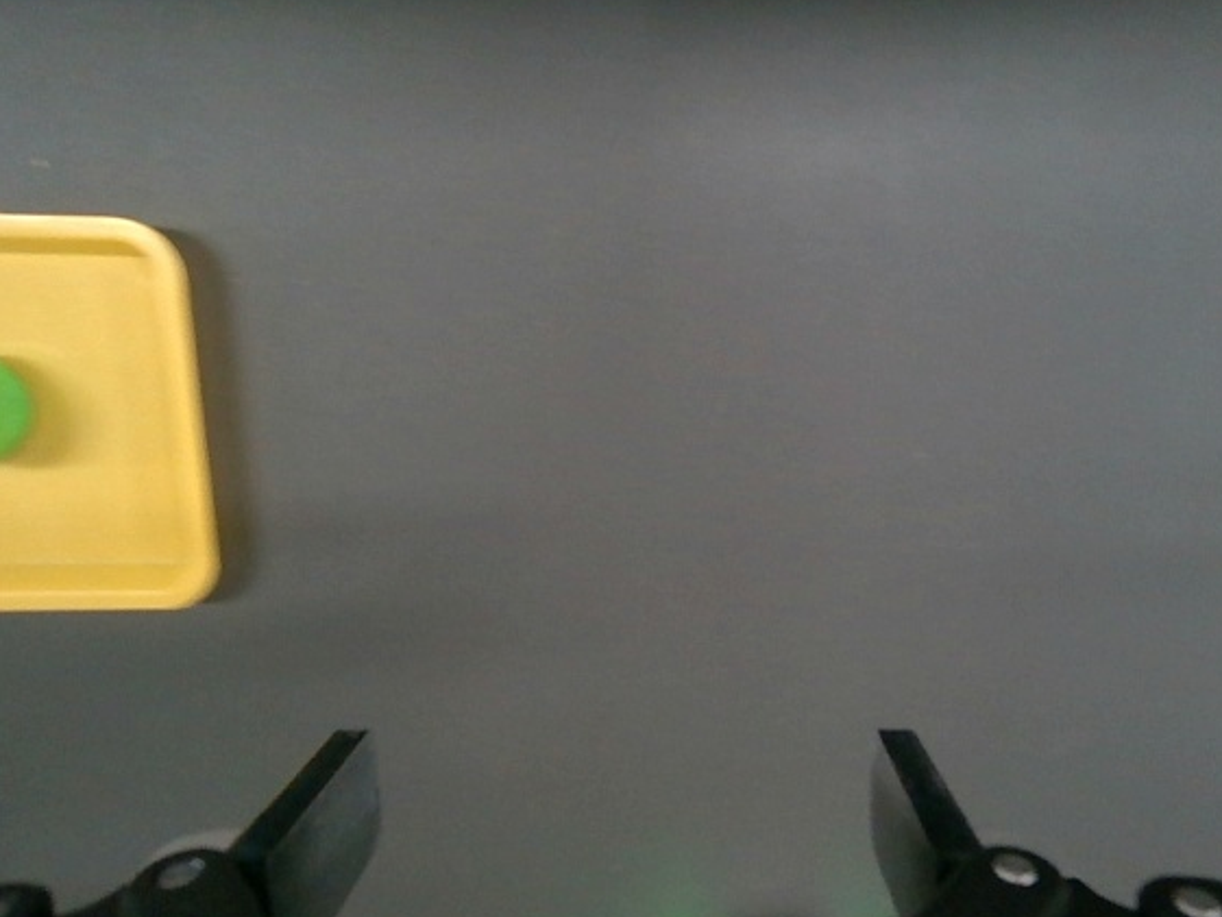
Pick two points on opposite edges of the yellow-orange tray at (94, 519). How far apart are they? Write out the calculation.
Physical span ~ 26.3 cm
Edges: (89, 218), (89, 608)
Span in the image = 608 - 218 = 390 px
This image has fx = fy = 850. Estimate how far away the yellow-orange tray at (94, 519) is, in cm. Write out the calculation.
Distance from the camera = focal length * physical span / span in the image = 850 * 26.3 / 390 = 57.3 cm
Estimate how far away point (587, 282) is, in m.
0.580
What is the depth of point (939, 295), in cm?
60.3
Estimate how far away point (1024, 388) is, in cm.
62.6
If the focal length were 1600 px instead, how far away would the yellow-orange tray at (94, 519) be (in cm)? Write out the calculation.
Distance from the camera = focal length * physical span / span in the image = 1600 * 26.3 / 390 = 107.9 cm
